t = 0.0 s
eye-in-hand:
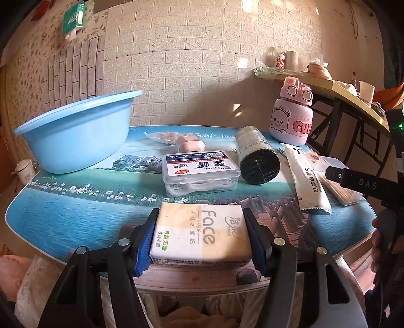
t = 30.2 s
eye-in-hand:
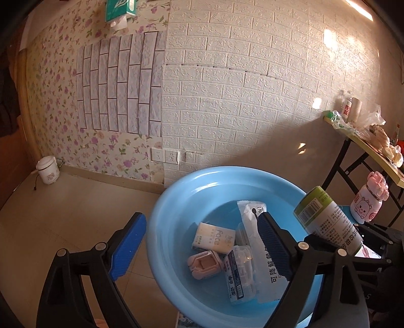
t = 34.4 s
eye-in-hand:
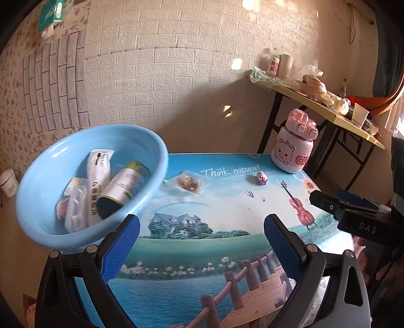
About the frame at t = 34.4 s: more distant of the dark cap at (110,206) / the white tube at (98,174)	The white tube
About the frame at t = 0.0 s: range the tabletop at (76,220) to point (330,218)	27.5 cm
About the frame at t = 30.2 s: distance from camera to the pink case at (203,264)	18.6 cm
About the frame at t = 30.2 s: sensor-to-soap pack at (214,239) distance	22.5 cm
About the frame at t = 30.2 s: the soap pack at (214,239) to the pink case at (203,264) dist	4.8 cm
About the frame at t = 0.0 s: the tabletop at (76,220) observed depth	11.0 cm
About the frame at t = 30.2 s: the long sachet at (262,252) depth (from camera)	16.5 cm
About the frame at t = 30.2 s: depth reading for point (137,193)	109.7 cm
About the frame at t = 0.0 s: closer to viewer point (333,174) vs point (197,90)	Point (333,174)
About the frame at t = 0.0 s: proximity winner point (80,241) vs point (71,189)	Point (80,241)
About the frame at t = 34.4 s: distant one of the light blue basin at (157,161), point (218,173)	Point (218,173)
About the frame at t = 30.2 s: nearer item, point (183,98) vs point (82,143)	Point (183,98)
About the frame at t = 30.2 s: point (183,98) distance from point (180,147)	27.4 cm
